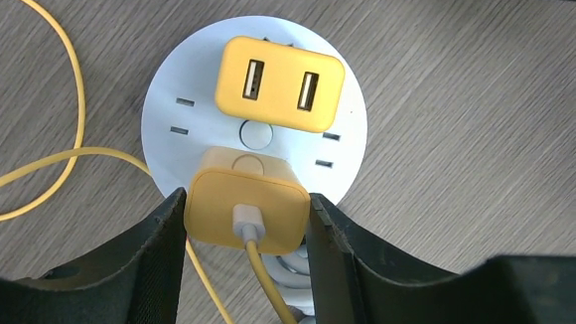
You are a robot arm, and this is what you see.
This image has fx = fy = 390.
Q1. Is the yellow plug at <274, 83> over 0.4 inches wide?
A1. yes

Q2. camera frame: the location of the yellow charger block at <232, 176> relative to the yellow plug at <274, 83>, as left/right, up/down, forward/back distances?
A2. 0.6 inches left; 1.2 inches down; 0.1 inches back

